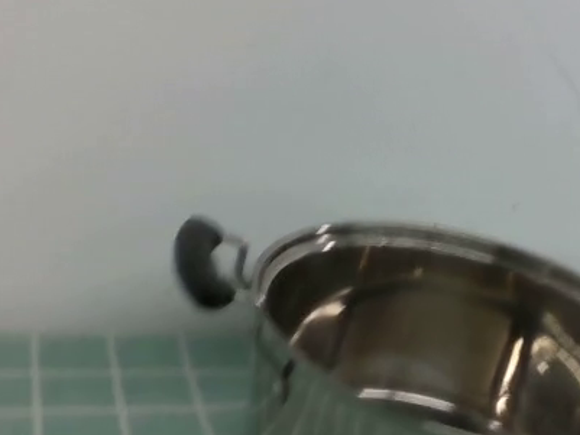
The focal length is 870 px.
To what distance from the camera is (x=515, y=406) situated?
0.561 m

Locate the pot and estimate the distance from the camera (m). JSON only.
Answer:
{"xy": [454, 360], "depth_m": 0.579}

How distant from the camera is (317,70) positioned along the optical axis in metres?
0.565

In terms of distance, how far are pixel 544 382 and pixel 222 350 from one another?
8.60 inches

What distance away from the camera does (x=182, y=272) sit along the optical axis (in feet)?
1.314

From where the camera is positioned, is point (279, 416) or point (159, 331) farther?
point (159, 331)

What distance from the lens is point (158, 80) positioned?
545 mm

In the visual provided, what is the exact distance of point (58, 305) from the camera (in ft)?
1.944

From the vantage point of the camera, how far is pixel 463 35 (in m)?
0.578

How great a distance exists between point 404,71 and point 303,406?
266mm

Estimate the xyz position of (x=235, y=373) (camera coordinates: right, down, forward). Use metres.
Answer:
(-0.037, 0.105, 0.587)

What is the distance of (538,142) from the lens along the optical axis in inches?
24.54

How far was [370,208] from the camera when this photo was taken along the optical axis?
61.8cm

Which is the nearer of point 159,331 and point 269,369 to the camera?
point 269,369

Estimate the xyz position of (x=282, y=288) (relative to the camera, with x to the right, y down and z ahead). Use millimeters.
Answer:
(-4, 40, 487)

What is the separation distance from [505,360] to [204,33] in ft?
0.933

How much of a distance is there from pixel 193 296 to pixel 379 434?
0.333 feet
